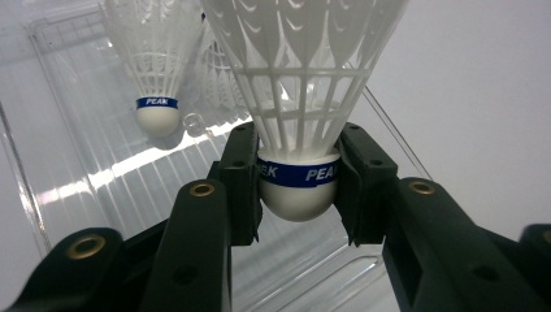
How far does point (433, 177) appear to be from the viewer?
0.743 feet

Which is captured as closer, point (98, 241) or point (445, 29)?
point (98, 241)

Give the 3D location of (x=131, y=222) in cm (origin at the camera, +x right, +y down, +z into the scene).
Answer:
(-8.9, 4.1, 17.4)

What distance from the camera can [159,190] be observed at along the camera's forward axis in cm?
18.4

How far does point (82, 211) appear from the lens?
17.1cm

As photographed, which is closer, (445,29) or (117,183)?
(117,183)

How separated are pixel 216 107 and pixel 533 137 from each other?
0.947ft

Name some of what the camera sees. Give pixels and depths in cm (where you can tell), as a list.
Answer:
- white shuttlecock [302, 98]
- tray [79, 161]: 18.1 cm

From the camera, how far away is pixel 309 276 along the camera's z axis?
0.603 ft

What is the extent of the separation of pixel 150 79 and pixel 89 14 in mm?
107

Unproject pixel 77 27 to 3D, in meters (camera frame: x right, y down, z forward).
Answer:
(-0.153, -0.099, 0.215)

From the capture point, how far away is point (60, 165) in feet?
0.585

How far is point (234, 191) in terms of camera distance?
0.265ft

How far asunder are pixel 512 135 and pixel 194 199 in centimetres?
30.2

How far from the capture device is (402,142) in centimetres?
23.2

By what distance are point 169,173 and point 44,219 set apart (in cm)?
7.4

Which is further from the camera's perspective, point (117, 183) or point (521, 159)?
point (521, 159)

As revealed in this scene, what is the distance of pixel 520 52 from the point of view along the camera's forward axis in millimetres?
297
